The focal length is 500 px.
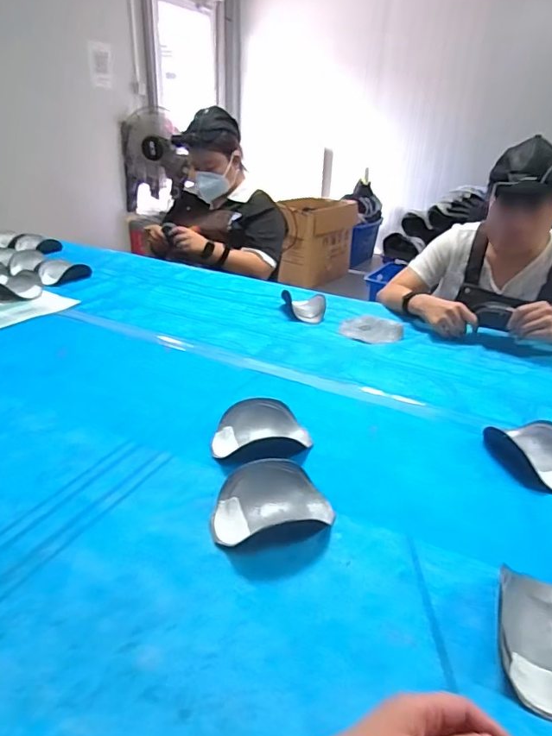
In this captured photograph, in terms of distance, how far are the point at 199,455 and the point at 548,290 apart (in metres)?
1.019

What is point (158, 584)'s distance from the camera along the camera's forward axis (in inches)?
20.24

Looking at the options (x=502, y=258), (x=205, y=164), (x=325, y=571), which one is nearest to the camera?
(x=325, y=571)

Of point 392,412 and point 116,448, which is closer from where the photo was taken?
point 116,448

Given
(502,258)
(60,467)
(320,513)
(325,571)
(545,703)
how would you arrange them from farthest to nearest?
(502,258)
(60,467)
(320,513)
(325,571)
(545,703)

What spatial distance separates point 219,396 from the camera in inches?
33.31

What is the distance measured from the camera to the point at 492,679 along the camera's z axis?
43.3 cm

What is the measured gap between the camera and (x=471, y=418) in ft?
2.703

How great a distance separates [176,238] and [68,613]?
1.362 metres

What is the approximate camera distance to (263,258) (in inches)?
68.19

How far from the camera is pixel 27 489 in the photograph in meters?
0.640

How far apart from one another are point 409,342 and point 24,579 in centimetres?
84.9

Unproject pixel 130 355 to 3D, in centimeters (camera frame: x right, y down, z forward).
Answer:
(-28.8, -2.6, 99.3)

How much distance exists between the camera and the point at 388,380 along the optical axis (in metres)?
0.934

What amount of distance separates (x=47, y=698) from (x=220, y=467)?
0.317 meters

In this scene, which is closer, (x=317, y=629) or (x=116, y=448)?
(x=317, y=629)

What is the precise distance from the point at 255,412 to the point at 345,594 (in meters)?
0.314

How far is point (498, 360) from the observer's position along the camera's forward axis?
103.9 centimetres

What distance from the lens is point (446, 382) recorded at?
933 mm

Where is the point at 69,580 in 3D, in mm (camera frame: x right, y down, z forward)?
(-211, 218, 520)

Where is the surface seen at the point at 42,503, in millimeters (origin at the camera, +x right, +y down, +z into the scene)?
(-284, 165, 619)

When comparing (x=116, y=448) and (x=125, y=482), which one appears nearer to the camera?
(x=125, y=482)

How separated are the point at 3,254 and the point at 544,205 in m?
1.457
